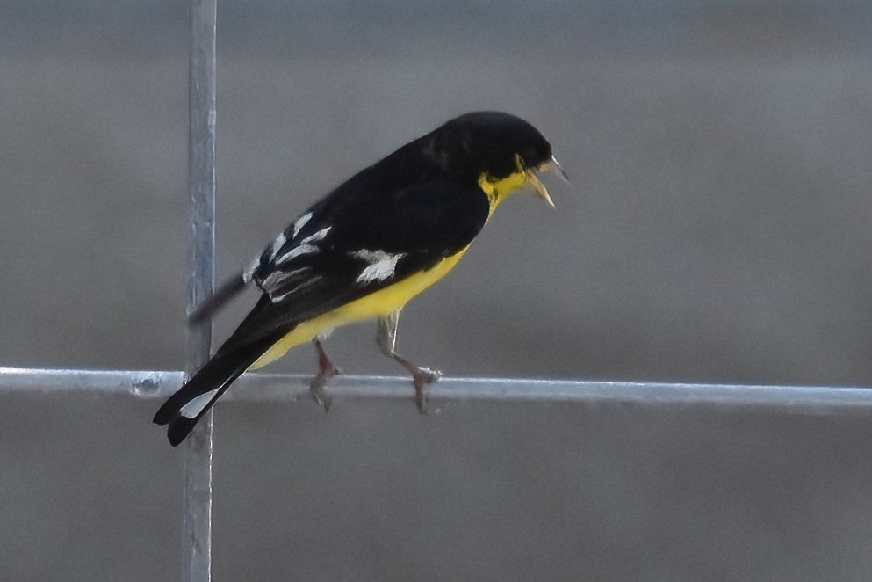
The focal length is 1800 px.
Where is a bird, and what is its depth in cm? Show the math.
Location: (368, 255)
Opposite edges: (154, 420), (529, 125)
Apparent size = sqrt((529 - 154)^2 + (420 - 125)^2) = 477 px
True size ≈ 10.3 cm
Depth = focal length * true size / apparent size = 1800 * 10.3 / 477 = 38.9 cm
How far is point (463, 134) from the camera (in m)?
0.410
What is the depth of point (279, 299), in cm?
36.3
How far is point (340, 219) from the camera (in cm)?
39.1
